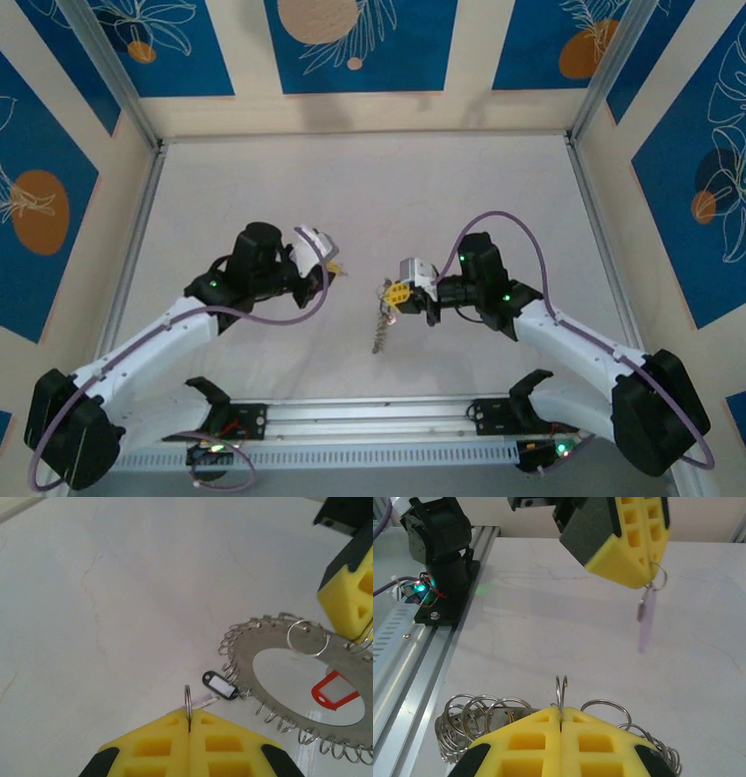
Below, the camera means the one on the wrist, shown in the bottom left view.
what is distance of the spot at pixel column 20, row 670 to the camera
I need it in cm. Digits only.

28.7

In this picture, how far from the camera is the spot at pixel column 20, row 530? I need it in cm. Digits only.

43.1

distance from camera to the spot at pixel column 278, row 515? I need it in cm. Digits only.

48.9

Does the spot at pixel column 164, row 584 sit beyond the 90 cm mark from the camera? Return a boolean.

false

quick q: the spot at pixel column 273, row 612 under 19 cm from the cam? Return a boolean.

false

